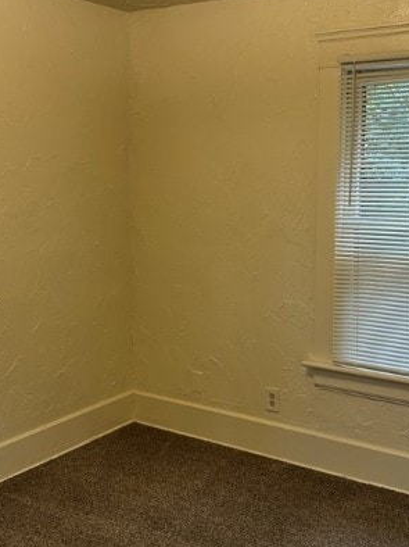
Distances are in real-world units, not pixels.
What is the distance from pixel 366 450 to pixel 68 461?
1531mm

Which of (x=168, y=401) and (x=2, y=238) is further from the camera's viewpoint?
(x=168, y=401)

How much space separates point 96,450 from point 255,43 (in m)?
2.31

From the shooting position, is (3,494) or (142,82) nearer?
(3,494)

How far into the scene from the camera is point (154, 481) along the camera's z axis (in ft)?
11.6

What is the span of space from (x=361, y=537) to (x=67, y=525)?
1.26 meters

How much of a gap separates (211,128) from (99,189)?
709 millimetres

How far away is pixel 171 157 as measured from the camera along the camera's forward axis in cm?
398

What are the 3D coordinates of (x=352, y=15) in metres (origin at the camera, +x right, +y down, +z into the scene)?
(0.70, -1.21, 3.32)

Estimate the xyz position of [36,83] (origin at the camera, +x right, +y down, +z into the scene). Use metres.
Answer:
(-0.83, -0.94, 3.53)

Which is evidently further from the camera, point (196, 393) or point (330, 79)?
point (196, 393)

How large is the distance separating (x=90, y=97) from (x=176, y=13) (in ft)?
2.15

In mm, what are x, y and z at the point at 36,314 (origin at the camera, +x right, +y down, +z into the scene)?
(-851, 206, 3648)

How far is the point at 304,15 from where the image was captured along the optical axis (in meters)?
3.45

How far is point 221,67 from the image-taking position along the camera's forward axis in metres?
3.74

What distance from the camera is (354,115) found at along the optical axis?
3364 mm

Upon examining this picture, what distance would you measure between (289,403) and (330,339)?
438mm

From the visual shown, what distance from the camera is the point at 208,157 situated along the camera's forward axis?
3.85 m

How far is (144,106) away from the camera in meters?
4.04

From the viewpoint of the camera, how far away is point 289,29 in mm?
3505

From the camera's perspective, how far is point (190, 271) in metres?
4.01
